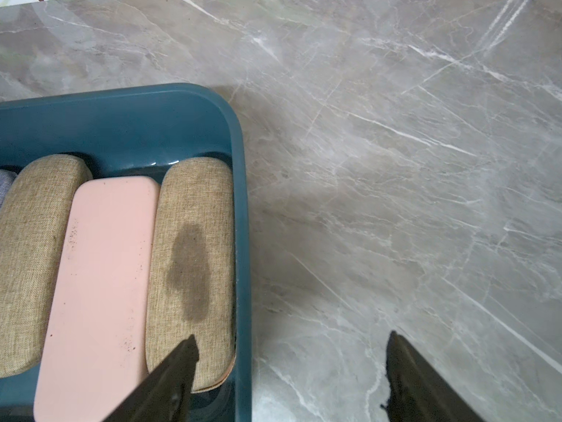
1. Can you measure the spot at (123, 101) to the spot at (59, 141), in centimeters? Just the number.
7.9
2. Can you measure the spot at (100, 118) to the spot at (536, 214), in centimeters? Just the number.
36.9
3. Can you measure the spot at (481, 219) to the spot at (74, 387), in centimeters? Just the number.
32.6
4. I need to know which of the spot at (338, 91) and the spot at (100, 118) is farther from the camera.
spot at (338, 91)
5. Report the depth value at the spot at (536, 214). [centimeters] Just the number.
20.6
